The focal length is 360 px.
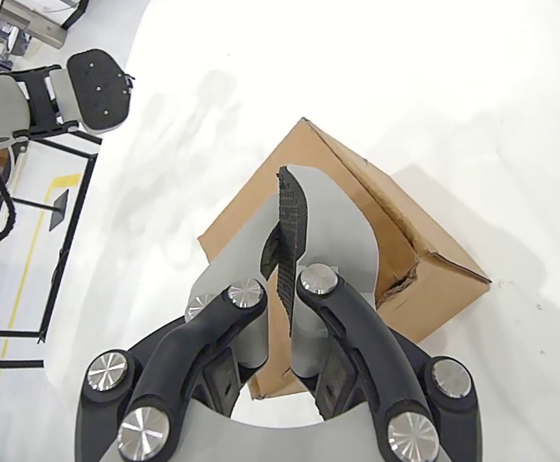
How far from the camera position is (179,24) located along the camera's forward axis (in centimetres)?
45.1

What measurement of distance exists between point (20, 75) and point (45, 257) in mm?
2569

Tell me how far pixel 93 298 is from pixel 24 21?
14.316ft

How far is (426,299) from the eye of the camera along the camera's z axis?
13.4 centimetres

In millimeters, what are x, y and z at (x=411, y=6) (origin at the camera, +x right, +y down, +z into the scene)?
(83, -144, 214)

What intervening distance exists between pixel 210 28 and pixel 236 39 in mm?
69

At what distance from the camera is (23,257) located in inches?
107.64

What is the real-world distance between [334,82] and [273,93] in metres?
0.064

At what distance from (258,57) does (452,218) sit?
0.233 meters

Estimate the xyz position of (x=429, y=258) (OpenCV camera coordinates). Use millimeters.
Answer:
(44, 9, 111)

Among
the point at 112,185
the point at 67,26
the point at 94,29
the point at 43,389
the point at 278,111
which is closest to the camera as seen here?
the point at 278,111

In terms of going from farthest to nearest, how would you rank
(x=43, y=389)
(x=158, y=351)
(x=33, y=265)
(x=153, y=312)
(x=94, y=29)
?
1. (x=94, y=29)
2. (x=33, y=265)
3. (x=43, y=389)
4. (x=153, y=312)
5. (x=158, y=351)

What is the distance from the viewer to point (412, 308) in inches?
5.27

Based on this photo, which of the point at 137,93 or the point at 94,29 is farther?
the point at 94,29

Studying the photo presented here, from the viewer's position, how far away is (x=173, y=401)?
66mm

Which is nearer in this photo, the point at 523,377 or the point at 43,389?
the point at 523,377

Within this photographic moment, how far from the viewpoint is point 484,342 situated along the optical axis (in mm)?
158

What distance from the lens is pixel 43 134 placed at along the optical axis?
0.833ft

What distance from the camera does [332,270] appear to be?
3.45 inches

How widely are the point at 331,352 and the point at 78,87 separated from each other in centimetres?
26.1

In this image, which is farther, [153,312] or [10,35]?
[10,35]

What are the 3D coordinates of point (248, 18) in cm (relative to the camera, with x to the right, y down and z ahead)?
(-3.7, -21.2, 34.4)

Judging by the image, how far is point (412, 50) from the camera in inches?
8.19
